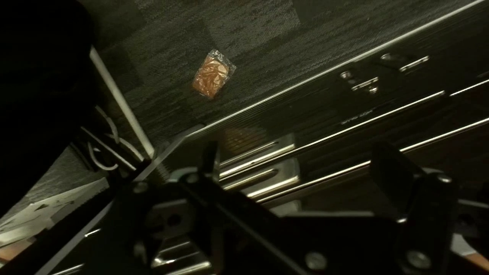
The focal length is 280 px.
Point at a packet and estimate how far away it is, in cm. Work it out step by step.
Location: (212, 75)
Opposite edges: (198, 91), (225, 57)
Span in the image = √((225 − 198)² + (91 − 57)²) = 43 px
Real span ≈ 18.7 cm
Distance from the camera = focal length × real span ÷ span in the image = 280 × 18.7 ÷ 43 = 121.8 cm
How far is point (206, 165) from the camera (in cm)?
12.9
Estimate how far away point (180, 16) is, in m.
1.119
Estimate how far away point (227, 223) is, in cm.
9.0
